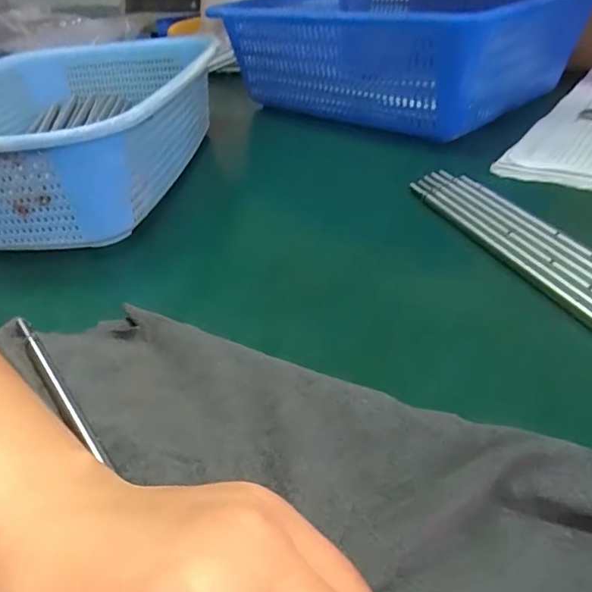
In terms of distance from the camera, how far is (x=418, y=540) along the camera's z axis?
0.17m

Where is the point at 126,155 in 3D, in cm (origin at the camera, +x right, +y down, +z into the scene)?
(-11.5, -9.5, 35.2)

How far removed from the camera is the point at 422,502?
18.3cm

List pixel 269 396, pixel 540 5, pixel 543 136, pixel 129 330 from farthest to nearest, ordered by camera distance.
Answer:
1. pixel 543 136
2. pixel 540 5
3. pixel 129 330
4. pixel 269 396

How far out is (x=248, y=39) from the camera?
0.55 metres

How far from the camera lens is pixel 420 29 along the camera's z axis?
42.7 cm

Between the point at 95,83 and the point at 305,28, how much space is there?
0.776ft

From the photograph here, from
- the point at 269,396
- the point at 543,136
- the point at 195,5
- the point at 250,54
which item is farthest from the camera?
the point at 195,5

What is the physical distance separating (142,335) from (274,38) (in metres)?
0.39

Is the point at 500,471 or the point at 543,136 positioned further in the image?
the point at 543,136

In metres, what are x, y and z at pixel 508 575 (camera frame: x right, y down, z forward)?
(0.065, 0.087, 0.161)

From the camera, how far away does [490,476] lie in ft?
0.60

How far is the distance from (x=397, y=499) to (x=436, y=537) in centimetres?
1.9

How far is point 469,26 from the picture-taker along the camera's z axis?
40.8 cm

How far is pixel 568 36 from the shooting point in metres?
0.51

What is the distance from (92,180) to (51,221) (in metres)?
0.04

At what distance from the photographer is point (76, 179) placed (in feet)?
1.08

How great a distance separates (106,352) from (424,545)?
0.18 metres

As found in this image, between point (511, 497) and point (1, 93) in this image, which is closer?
point (511, 497)

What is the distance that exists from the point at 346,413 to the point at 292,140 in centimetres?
47.6

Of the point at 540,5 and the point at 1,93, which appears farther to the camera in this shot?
the point at 1,93

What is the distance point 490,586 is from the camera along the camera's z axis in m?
0.16

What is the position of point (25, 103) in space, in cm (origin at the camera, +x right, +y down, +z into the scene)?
(-28.1, -19.8, 53.3)
